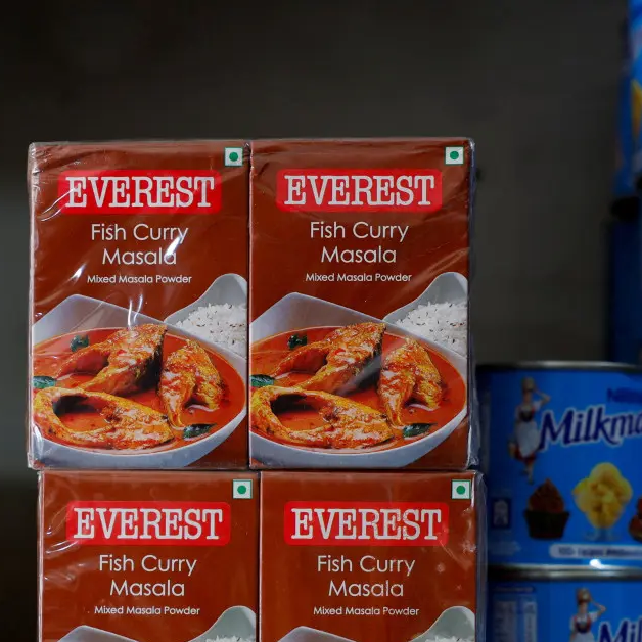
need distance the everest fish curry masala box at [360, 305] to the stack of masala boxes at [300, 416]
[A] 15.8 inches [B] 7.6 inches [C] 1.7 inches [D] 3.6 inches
[C] 1.7 inches
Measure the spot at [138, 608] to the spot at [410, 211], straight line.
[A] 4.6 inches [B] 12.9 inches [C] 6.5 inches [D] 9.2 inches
[C] 6.5 inches
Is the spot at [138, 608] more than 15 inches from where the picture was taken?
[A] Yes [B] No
[A] Yes
